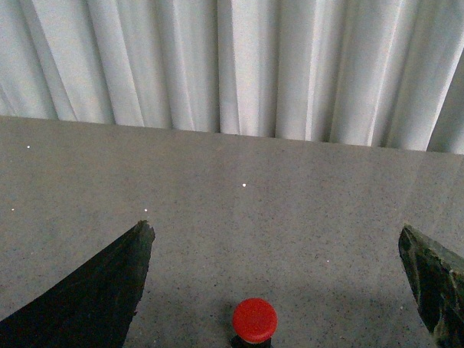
Move the jaws to point at the red button: how far each way? A rough figure will do. Write numbers in words.
Answer: left one millimetre, down one hundred sixty-four millimetres
Project the fingertip-to-red button vector onto the approach axis: how long is it? A rough figure will do. Write numbers in words.
Answer: seventy-seven millimetres
